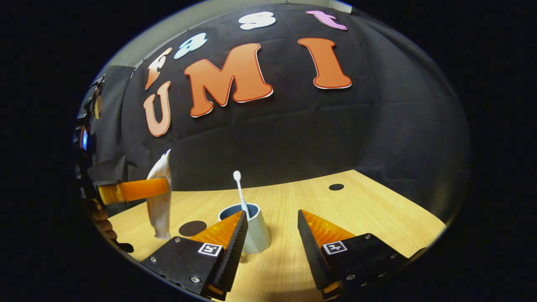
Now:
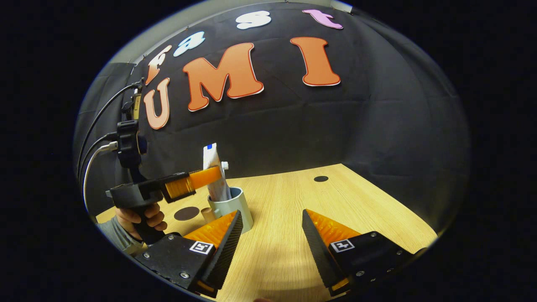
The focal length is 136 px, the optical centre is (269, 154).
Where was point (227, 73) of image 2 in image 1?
[232, 75]
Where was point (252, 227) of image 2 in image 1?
[270, 244]
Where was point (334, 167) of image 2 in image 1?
[348, 174]
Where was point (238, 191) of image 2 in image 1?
[255, 209]
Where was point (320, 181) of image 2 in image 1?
[336, 189]
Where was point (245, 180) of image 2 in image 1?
[254, 190]
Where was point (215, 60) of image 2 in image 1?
[219, 61]
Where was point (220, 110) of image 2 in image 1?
[226, 116]
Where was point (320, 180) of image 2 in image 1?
[335, 188]
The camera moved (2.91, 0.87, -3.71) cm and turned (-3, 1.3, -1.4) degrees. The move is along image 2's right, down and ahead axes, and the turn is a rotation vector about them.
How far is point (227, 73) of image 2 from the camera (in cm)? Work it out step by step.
In image 1: (232, 75)
Lens distortion: too large to triangulate
Estimated depth ≈ 42.6 cm
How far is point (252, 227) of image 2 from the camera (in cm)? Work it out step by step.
In image 1: (270, 244)
Lens distortion: too large to triangulate
Estimated depth ≈ 25.0 cm
